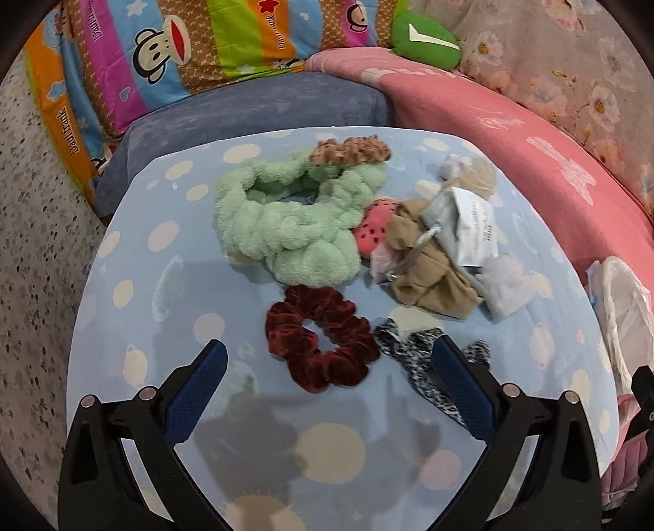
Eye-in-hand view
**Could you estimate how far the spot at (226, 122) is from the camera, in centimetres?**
43.2 cm

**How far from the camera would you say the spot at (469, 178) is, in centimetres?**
20.9 cm

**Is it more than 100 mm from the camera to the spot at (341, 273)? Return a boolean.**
true

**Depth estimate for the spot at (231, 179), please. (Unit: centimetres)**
20.4 cm

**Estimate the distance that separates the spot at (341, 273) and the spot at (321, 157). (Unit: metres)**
0.099 m

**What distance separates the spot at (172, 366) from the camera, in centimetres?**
16.9 cm

